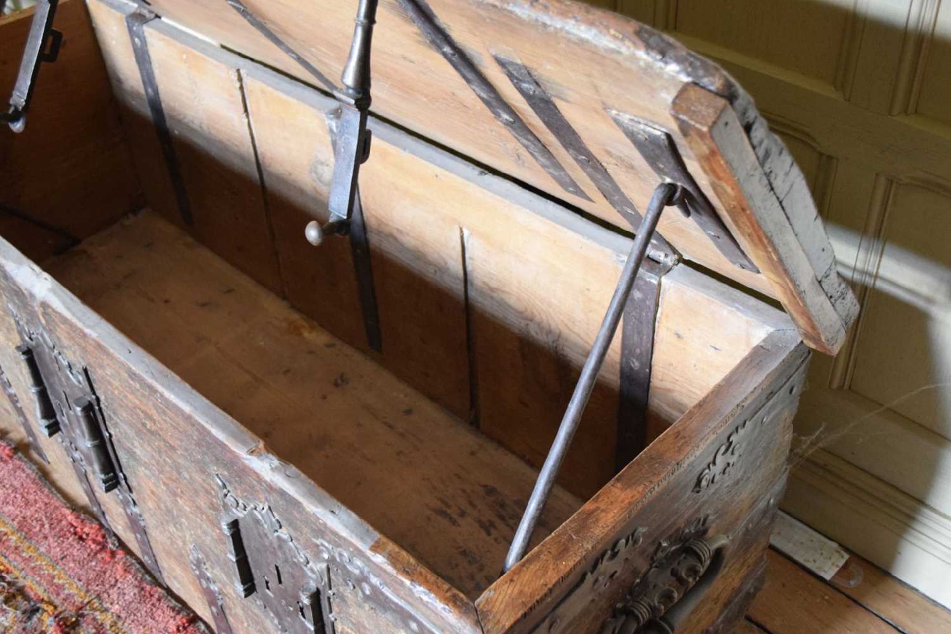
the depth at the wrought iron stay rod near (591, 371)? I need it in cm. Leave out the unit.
174.3

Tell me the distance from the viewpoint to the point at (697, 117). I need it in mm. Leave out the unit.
1460

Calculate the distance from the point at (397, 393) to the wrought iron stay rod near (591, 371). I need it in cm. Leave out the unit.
78.9

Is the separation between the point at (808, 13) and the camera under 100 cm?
No.

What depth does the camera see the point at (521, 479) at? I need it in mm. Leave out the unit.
2322

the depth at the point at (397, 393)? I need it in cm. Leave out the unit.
248.5

